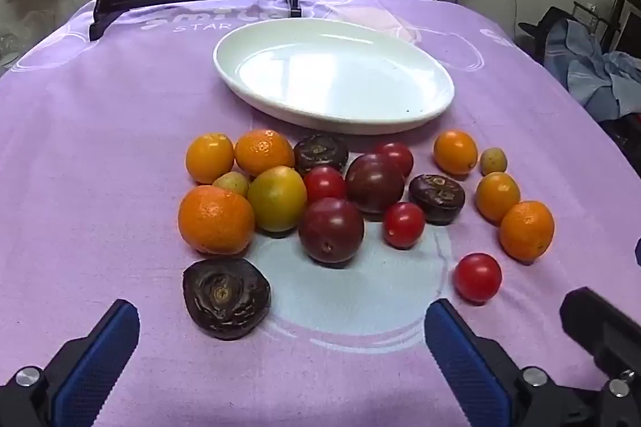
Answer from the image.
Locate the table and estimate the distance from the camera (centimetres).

(70, 150), 27.8 centimetres

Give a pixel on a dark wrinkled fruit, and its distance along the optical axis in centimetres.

(226, 297), 17.3 centimetres

